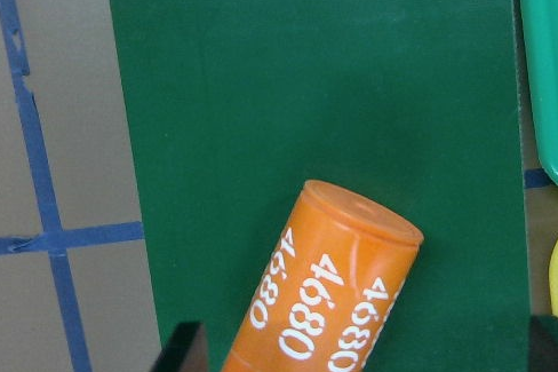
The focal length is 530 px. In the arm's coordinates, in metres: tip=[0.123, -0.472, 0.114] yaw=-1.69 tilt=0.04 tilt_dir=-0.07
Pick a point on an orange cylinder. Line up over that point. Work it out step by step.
Orange cylinder: pixel (343, 254)
Going straight down, the gripper lands at: (362, 321)
Gap right in the picture ≈ -0.005 m
Gap up in the picture ≈ 0.023 m
Picture right, in the arm's axes = (cos(yaw), sin(yaw)) = (cos(-1.69), sin(-1.69)) = (-0.119, -0.993)
Picture up, in the arm's axes = (-sin(yaw), cos(yaw)) = (0.993, -0.119)
Move = gap right × picture right + gap up × picture up = -0.005 × (-0.119, -0.993) + 0.023 × (0.993, -0.119) = (0.023, 0.002) m
New position = tip + move = (0.123, -0.472) + (0.023, 0.002) = (0.146, -0.470) m
Distance to move = √(0.023² + 0.002²) = 0.023 m
Lined up to begin with (within 0.02 m)? 0.023 ≥ 0.02, so no
